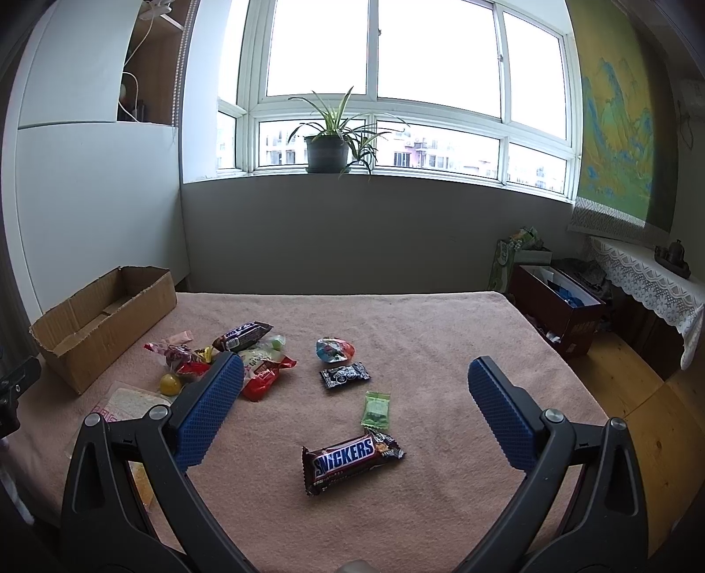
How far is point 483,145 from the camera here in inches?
56.41

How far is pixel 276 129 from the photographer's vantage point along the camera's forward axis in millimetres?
1357

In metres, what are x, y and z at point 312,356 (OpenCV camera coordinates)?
(-0.049, 0.093, 0.309)

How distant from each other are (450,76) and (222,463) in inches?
75.04

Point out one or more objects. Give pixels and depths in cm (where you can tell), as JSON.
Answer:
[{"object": "lace-covered side table", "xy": [648, 282]}, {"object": "potted plant", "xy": [328, 150], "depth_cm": 74.0}, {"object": "dark red box", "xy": [560, 308], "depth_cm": 55.3}, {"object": "black packet", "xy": [345, 376], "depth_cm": 26.9}, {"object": "blue-red sweet", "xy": [334, 349], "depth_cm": 29.8}, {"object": "green sachet", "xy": [376, 410], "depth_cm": 22.9}]

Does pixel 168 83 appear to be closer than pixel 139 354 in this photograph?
No

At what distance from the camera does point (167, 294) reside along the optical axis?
14.17 inches

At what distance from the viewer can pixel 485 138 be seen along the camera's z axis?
4.623ft

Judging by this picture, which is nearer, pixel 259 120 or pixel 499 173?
pixel 259 120

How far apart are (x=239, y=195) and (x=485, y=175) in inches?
58.19

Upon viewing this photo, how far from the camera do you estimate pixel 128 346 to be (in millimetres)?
270

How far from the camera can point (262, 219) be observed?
0.800 meters

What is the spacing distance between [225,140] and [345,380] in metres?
1.373

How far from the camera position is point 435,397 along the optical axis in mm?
248

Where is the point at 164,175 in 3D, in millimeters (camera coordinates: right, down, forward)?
(-574, -311, 628)

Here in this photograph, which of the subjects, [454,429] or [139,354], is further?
[139,354]

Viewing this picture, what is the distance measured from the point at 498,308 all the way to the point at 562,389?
0.665ft

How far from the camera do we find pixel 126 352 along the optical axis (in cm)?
26.3
